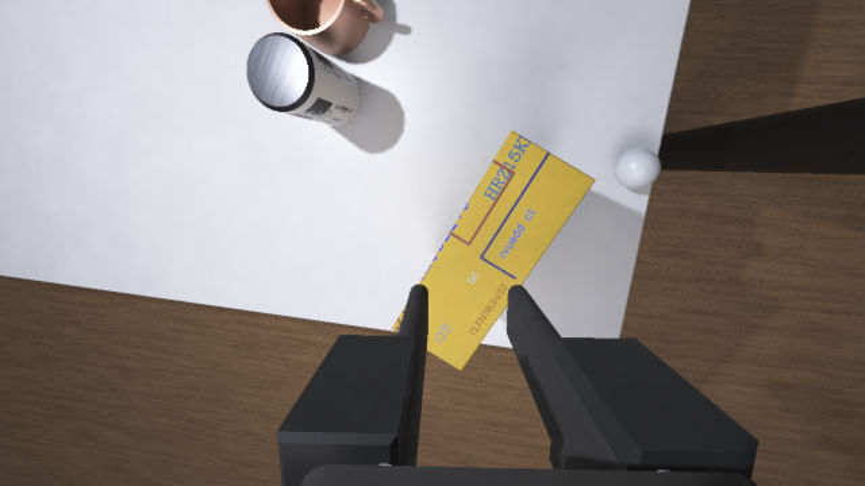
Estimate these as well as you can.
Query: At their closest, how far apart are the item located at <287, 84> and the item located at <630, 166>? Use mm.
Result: 298
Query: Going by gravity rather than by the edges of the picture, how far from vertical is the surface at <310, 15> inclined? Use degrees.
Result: 89
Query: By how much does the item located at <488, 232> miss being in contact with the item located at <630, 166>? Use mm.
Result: 70
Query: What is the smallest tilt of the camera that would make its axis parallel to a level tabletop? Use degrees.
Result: 75
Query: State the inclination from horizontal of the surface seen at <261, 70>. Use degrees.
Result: 0
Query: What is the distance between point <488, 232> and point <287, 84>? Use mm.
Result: 228
